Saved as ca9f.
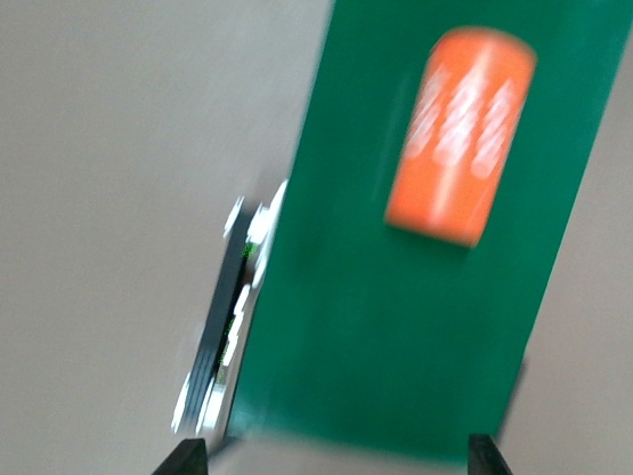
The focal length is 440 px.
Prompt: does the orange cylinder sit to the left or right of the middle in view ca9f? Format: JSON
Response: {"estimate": "right"}

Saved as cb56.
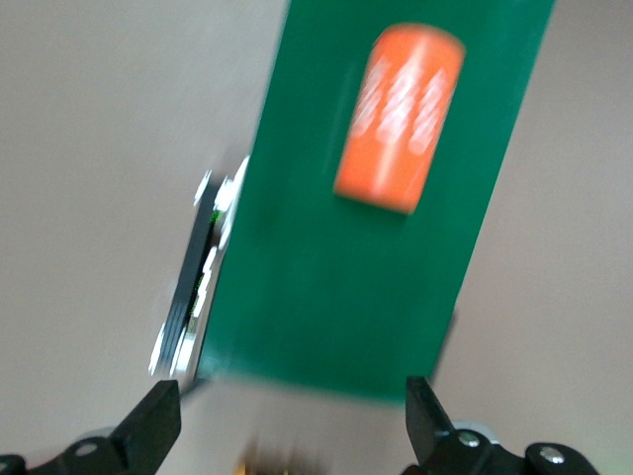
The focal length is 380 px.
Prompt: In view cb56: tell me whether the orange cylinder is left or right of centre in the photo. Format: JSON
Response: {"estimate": "right"}

